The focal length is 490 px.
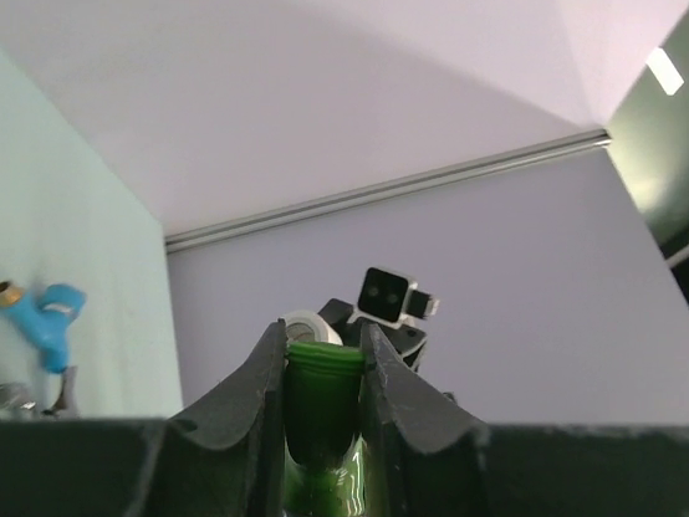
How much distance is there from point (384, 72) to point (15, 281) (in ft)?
1.826

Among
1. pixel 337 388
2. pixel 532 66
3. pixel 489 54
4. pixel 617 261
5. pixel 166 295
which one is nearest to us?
pixel 337 388

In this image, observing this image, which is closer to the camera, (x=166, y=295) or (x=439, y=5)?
(x=439, y=5)

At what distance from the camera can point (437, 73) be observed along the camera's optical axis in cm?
76.4

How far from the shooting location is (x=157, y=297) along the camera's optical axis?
0.819 meters

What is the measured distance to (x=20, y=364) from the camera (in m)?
0.429

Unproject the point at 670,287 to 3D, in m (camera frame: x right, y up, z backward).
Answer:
(0.621, -0.056, -0.930)

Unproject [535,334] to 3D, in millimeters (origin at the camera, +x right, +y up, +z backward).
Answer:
(355, -143, -907)

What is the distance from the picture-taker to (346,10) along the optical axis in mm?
619

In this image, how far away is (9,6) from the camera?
0.506m

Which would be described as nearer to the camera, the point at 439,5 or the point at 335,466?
the point at 335,466

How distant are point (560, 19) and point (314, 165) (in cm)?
45.0

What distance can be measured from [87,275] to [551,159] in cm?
91.4

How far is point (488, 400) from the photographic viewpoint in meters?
0.866

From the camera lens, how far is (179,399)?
31.65 inches

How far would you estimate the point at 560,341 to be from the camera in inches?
35.43

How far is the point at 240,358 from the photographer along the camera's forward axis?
0.913 m

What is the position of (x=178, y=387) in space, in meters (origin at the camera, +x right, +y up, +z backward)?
(-0.284, -0.220, -0.813)

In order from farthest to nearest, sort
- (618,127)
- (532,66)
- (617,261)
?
(618,127) > (617,261) > (532,66)

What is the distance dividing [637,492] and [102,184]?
79.2 centimetres

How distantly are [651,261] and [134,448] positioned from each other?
1.103 m

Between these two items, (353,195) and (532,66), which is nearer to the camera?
(532,66)

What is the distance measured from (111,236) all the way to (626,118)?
2179 mm
